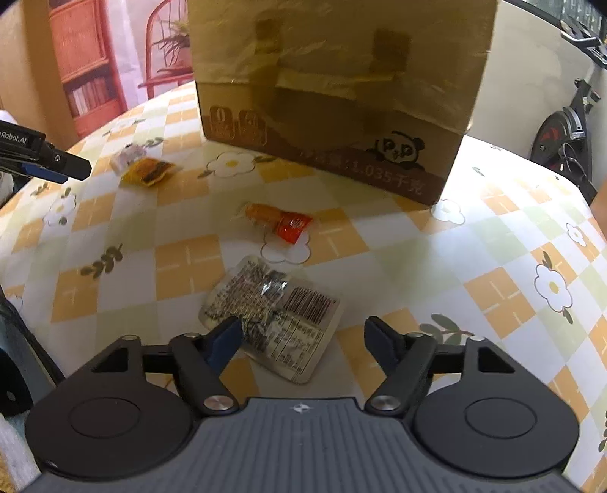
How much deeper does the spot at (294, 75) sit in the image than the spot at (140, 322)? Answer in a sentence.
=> The distance from the camera to the spot at (294, 75) exceeds that to the spot at (140, 322) by 4.6 cm.
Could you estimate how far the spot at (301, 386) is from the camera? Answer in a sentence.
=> The depth of the spot at (301, 386) is 15.0 cm.
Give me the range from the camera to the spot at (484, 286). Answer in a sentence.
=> The photo places the spot at (484, 286) at a depth of 19.5 cm.
